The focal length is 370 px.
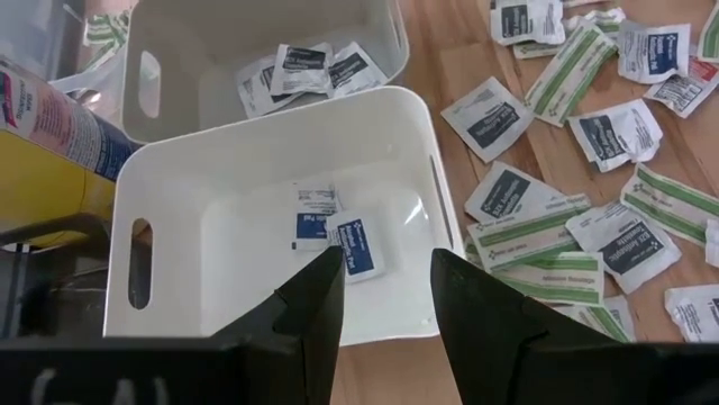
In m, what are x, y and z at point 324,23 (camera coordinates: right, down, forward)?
(-0.033, -0.162, 0.322)

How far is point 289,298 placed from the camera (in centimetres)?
7.2

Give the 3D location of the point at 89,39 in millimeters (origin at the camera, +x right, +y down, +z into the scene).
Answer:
(-273, -166, 361)

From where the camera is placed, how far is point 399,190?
270 millimetres

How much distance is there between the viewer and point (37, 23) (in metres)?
0.376

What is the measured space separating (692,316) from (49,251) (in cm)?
43.3

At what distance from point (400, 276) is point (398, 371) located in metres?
0.061

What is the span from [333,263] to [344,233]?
0.169 metres

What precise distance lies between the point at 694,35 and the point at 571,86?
0.096m

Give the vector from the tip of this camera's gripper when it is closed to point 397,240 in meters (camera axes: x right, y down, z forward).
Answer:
(0.015, 0.005, 0.150)

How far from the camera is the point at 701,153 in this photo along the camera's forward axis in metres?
0.243

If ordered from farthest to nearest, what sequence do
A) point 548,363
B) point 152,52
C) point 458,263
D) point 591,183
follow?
point 152,52
point 591,183
point 458,263
point 548,363

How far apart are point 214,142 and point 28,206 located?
4.56 inches

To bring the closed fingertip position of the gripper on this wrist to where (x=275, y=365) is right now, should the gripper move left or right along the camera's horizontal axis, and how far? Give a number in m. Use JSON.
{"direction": "left", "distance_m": 0.020}

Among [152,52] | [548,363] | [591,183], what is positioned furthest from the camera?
[152,52]

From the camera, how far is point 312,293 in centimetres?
7.5

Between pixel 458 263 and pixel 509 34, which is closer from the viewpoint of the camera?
pixel 458 263

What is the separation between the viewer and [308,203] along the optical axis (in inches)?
10.66

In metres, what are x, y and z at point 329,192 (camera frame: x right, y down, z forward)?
(-0.024, -0.010, 0.275)

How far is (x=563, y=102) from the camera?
0.892ft

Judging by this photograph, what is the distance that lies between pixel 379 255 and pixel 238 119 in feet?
0.578

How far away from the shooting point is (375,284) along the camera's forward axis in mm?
252

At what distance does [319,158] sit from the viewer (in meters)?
0.264

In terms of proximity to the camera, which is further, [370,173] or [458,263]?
[370,173]

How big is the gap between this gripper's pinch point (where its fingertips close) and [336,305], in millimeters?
31

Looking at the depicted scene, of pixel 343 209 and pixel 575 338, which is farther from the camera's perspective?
pixel 343 209

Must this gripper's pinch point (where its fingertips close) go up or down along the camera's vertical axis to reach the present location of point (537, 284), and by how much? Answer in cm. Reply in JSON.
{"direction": "down", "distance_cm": 3.1}
